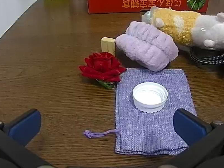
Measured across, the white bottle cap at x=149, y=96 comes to 4.2 cm.
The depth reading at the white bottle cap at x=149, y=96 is 23.6 cm.
